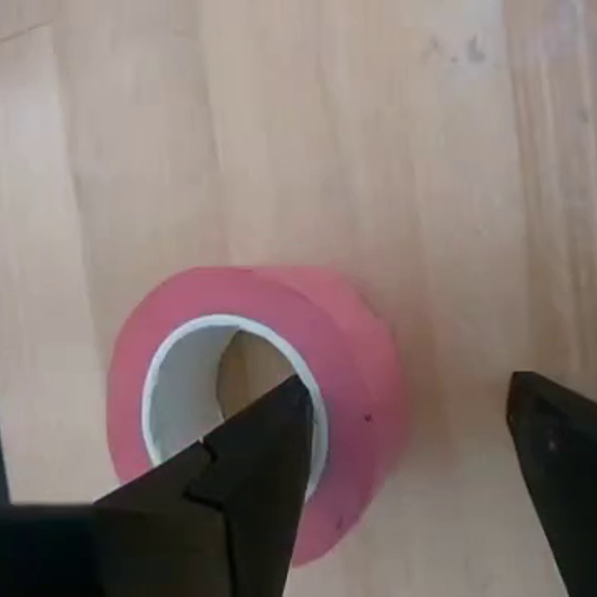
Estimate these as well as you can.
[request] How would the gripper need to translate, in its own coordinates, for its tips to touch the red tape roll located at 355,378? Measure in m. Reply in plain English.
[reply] It's 0.011 meters left, 0.008 meters up and 0.008 meters back.
